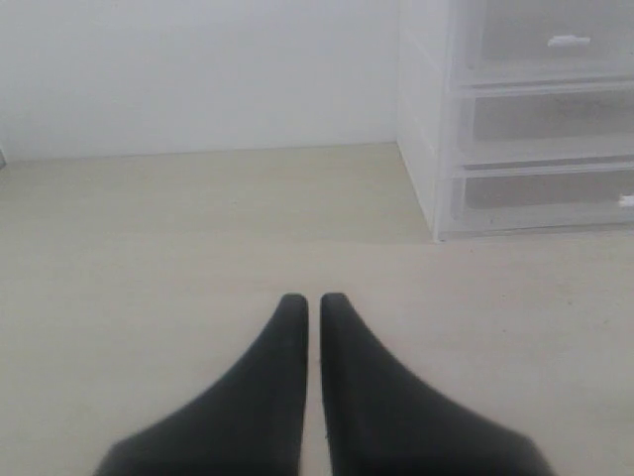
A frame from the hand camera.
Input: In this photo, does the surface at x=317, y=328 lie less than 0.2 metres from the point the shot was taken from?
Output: Yes.
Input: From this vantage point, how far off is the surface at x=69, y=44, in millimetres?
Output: Around 603 millimetres.
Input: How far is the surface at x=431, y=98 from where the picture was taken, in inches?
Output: Around 17.4 inches.
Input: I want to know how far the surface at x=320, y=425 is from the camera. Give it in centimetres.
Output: Around 30.6 centimetres.
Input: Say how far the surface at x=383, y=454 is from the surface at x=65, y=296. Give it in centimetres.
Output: Around 44.2 centimetres.
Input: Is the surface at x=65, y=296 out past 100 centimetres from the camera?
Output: No.
